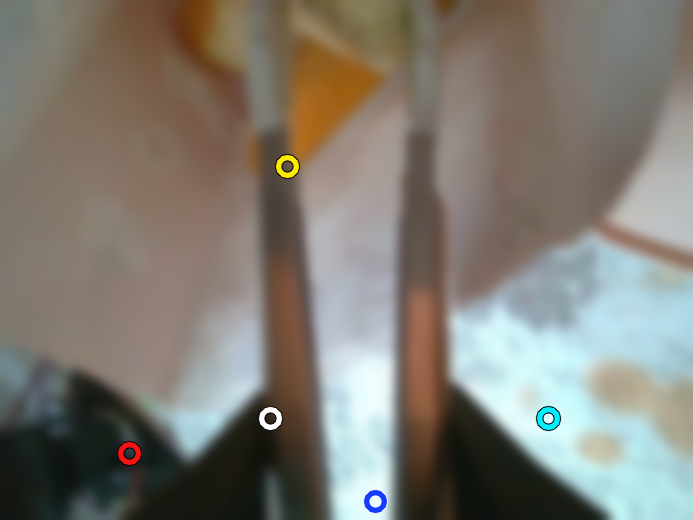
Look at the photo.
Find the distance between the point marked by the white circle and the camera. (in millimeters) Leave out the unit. 77
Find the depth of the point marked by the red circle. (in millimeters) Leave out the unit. 428
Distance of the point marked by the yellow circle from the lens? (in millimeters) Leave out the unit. 90
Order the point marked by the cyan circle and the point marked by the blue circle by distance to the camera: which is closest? point marked by the cyan circle
